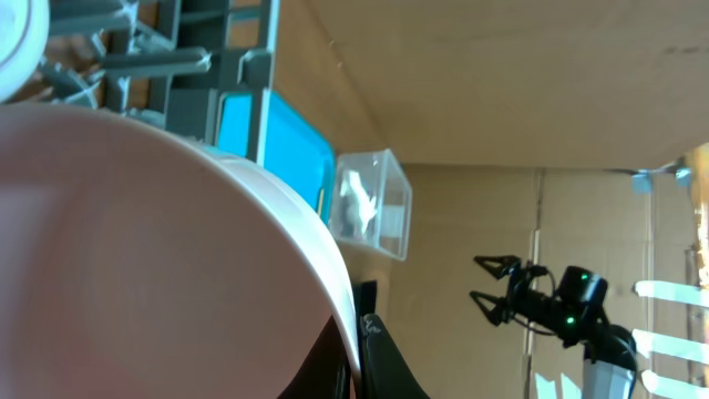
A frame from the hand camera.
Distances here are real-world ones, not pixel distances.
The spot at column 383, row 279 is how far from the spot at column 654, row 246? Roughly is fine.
80 centimetres.
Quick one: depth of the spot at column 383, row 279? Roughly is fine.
114 centimetres.
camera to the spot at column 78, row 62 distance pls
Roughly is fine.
23 centimetres.
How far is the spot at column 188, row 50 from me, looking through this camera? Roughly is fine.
21 centimetres.
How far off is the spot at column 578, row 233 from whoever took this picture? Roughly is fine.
111 centimetres.
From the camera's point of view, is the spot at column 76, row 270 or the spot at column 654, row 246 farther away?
The spot at column 654, row 246.
